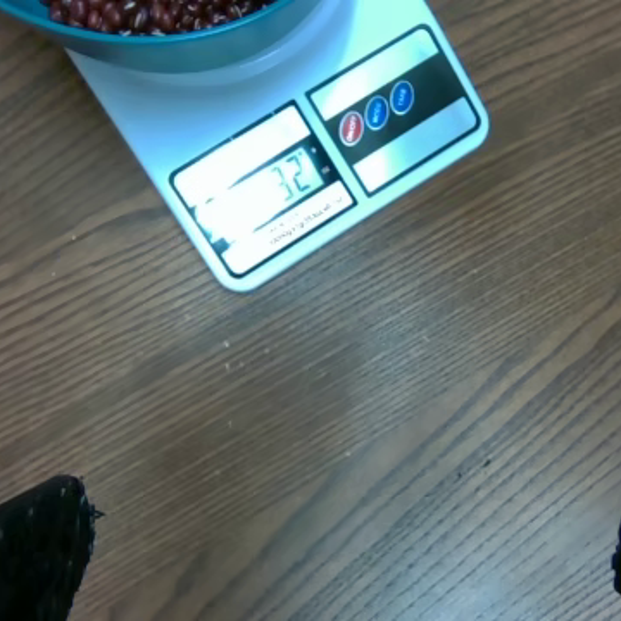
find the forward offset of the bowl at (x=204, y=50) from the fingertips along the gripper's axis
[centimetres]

Approximately 15.8 centimetres.

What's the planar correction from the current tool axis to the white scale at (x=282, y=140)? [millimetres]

In the gripper's own frame, pointing the fingers straight at the white scale at (x=282, y=140) calls for a shift of 38 millimetres left and 30 millimetres up.

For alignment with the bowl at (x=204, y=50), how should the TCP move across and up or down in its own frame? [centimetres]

In gripper coordinates, pointing the fingers straight at the bowl at (x=204, y=50) calls for a shift of 6.0 centimetres left and 6.8 centimetres up.

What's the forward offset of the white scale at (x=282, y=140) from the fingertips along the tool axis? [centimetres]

Around 19.4 centimetres forward.

